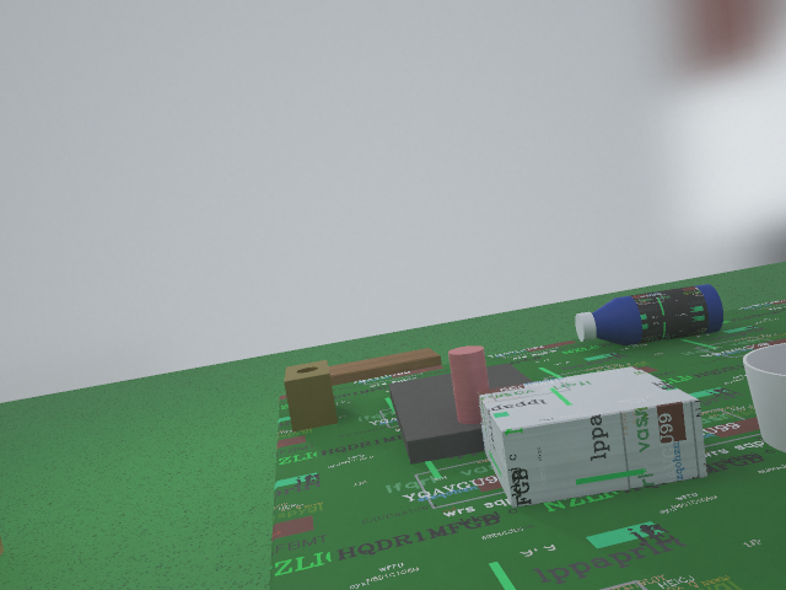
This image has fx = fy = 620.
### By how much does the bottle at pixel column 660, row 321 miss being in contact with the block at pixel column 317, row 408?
265 millimetres

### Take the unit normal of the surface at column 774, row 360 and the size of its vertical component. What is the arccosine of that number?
83°

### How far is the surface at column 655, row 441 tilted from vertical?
0°

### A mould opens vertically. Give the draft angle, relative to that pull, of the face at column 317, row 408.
0°

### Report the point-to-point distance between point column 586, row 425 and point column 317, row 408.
265 millimetres

